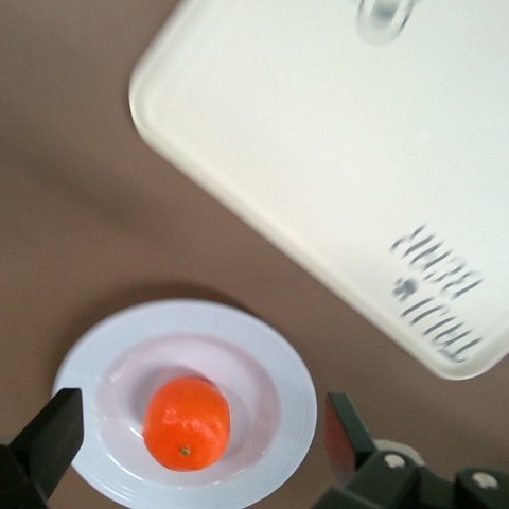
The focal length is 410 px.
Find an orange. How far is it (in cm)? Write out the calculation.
Position in the image: (186, 432)
Opposite edges: (186, 378), (186, 470)
Size in pixels = 470 − 378 = 92 px
True size ≈ 7.2 cm
Depth = focal length × true size / size in pixels = 410 × 7.2 / 92 = 32.1 cm
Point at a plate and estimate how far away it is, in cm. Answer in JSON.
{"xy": [150, 344], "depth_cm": 33.7}
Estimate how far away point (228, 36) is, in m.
0.282
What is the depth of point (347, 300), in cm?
34.2
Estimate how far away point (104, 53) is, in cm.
28.6
